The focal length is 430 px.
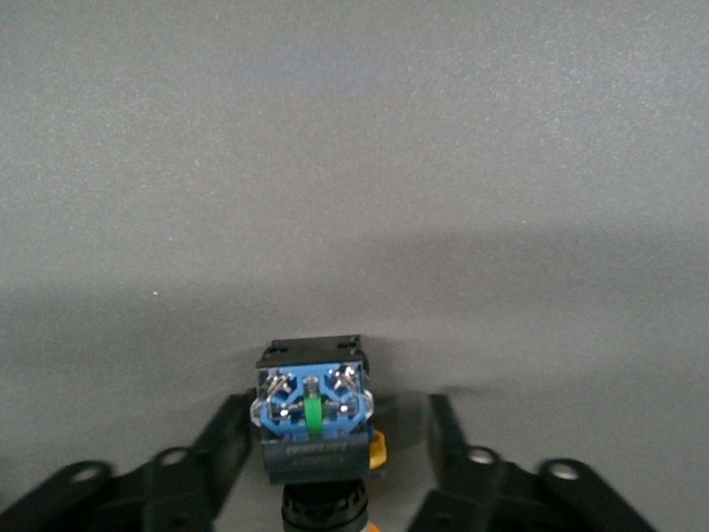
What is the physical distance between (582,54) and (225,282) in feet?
0.477

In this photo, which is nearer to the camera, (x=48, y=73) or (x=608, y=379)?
(x=48, y=73)

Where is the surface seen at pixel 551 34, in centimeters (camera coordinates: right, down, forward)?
(6.5, -7.8, 14.3)

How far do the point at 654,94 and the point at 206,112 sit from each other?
0.153 meters

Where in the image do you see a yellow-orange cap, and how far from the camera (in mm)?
[378, 450], 145 mm

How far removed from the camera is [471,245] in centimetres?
15.2

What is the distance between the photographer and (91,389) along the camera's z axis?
6.13 inches

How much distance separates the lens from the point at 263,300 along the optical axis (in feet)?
0.502

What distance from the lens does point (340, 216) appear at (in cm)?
15.0

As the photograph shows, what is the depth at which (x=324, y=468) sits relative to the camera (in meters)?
0.134

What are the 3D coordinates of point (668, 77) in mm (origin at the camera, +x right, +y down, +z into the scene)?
(107, -65, 146)

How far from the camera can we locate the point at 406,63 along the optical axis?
14.3 centimetres

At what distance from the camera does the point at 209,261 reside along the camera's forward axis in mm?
150

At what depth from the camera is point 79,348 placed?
153mm

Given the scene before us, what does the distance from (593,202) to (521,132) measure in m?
0.036

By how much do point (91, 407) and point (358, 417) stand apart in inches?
3.99
